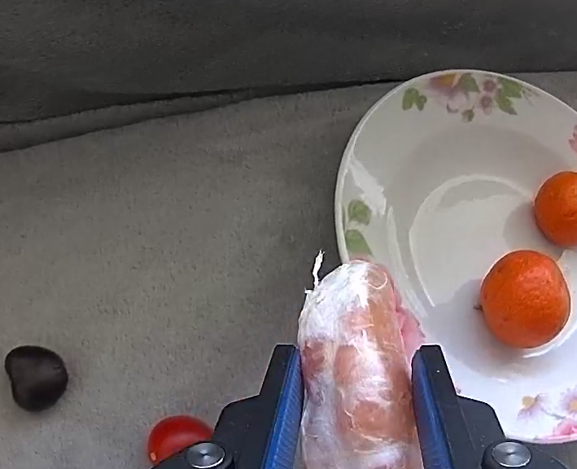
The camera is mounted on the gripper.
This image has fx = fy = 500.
| pixel (481,10) range from camera (cm) | 21.6 |
| lens-to-pixel (97,34) distance (cm) | 16.2 |
| camera proximity pixel (152,2) vs pixel (335,42) | pixel (152,2) |
| depth of pixel (3,342) (cm) | 17.1 |
| pixel (477,284) vs pixel (351,94) nearer camera | pixel (477,284) |
| dist pixel (481,10) to pixel (152,2) (cm) | 15.8 |
